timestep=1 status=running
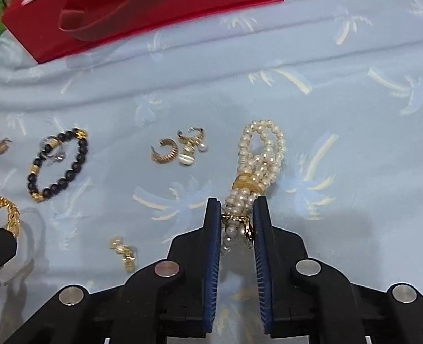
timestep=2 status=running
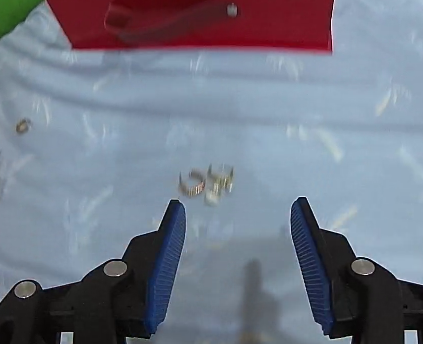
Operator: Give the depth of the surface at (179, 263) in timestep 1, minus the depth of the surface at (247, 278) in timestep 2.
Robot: -3.4 inches
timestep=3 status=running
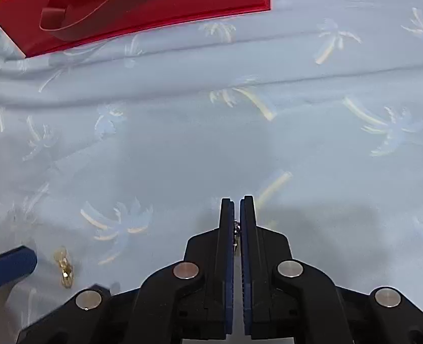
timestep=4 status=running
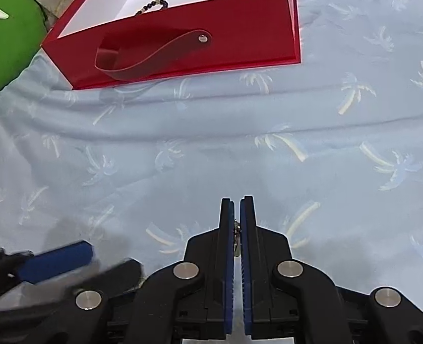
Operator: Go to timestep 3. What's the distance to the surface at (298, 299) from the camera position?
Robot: around 2.9 inches
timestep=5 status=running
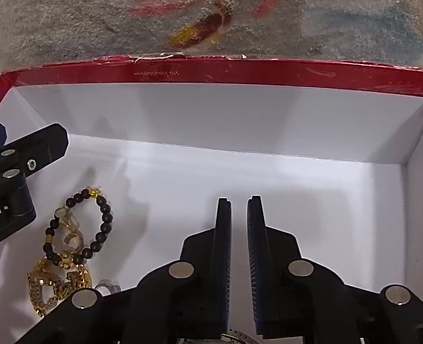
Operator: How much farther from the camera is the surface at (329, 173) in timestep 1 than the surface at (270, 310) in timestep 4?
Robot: 3.7 inches
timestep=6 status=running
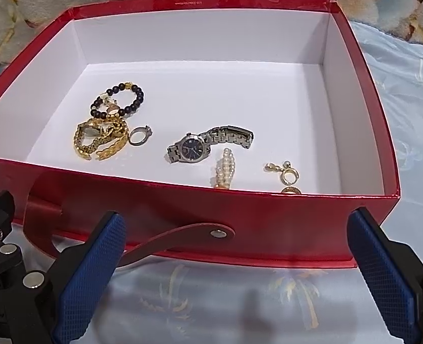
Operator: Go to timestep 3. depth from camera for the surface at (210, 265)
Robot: around 3.5 inches
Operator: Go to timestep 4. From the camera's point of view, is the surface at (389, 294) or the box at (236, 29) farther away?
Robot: the box at (236, 29)
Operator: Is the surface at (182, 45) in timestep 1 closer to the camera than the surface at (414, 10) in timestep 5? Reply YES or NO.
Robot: NO
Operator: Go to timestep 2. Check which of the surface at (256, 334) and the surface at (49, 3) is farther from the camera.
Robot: the surface at (49, 3)
